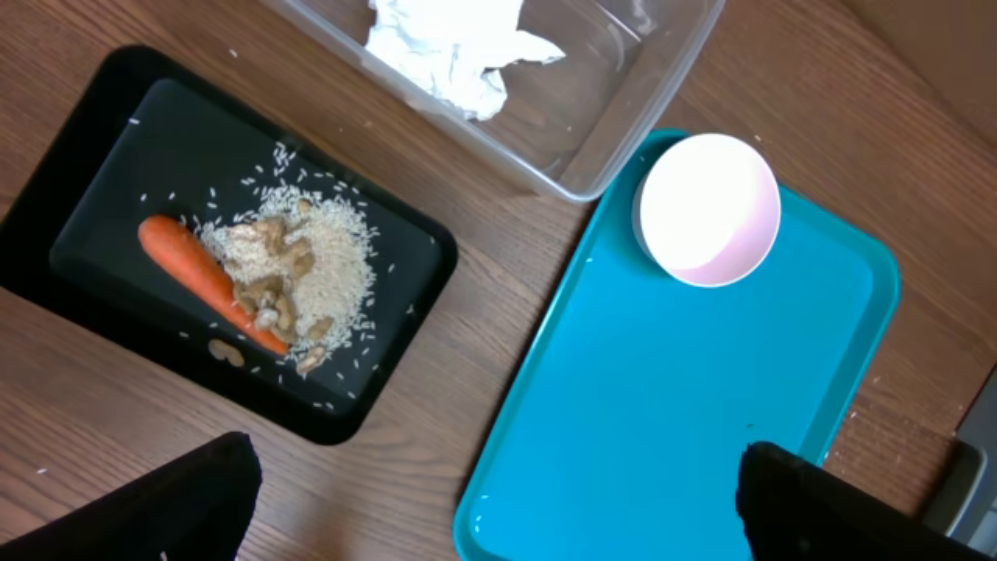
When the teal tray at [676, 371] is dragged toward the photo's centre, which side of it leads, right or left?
left

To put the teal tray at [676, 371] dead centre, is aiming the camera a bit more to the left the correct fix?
no

